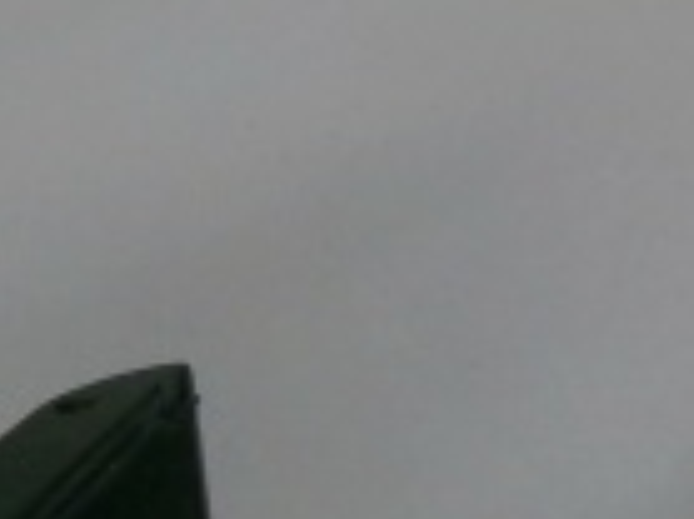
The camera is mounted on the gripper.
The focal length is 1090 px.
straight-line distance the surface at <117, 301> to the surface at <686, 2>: 0.119 metres
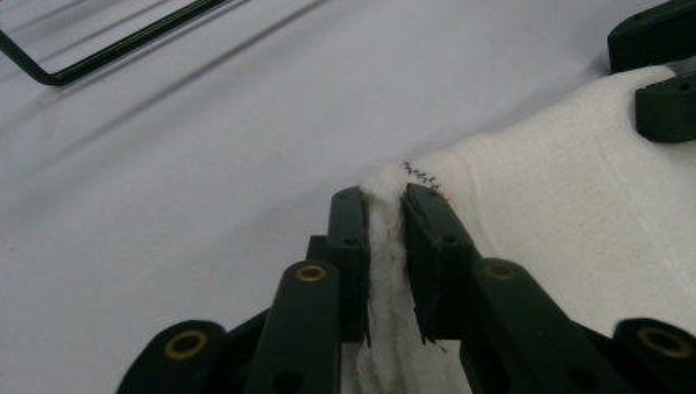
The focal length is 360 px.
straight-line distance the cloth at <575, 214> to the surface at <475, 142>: 0.039 metres
